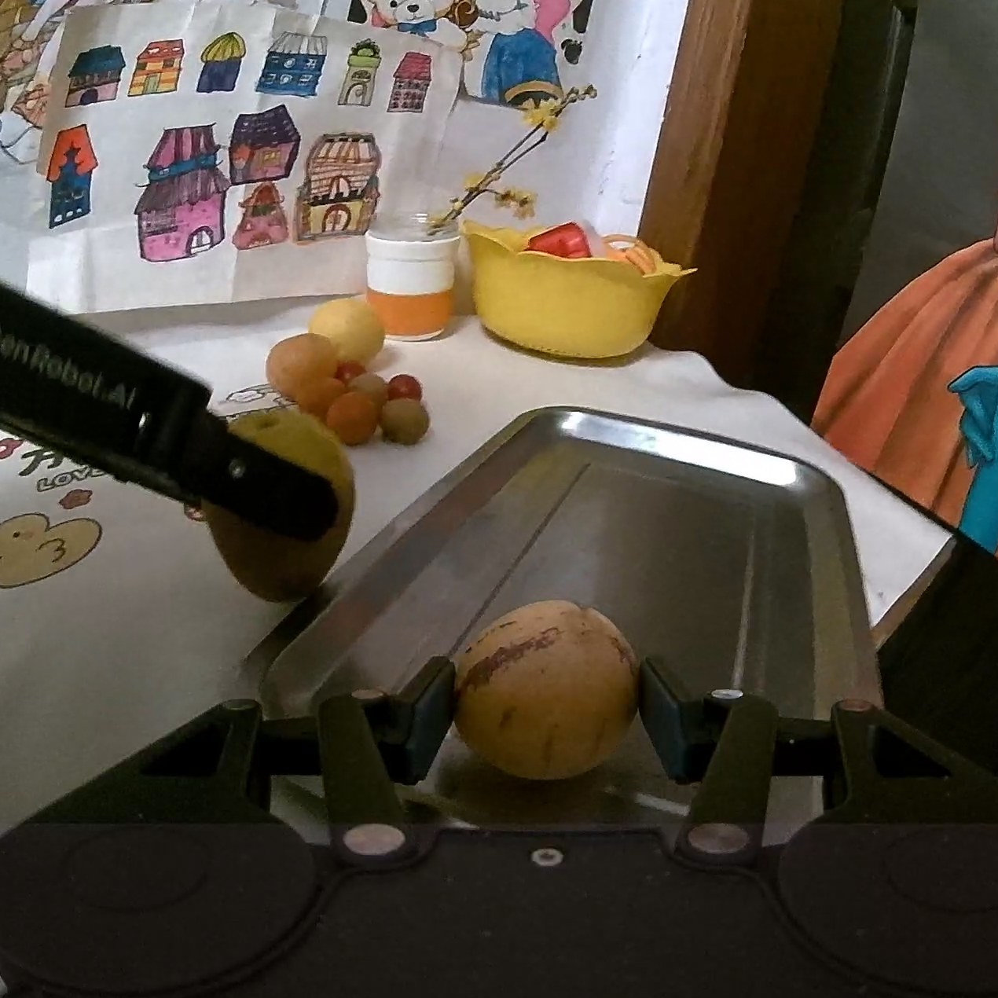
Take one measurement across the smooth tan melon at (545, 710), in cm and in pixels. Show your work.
True size ≈ 4.3 cm
Endpoints: (544, 779), (549, 600)
Size in pixels = √((549 - 544)² + (779 - 600)²) = 179 px
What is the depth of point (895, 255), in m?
0.554
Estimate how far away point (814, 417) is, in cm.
71.2
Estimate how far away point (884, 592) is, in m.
0.291
